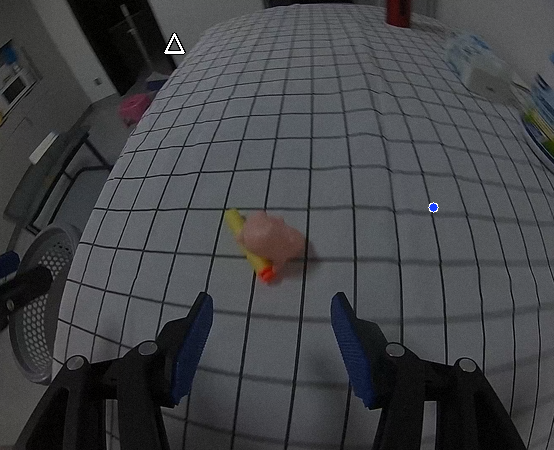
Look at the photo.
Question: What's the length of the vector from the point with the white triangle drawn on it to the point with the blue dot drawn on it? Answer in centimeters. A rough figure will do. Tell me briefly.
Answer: Around 252 centimetres.

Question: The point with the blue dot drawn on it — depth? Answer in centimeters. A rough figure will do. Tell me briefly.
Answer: About 20 centimetres from the camera.

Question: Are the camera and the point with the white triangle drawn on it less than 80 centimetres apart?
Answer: no

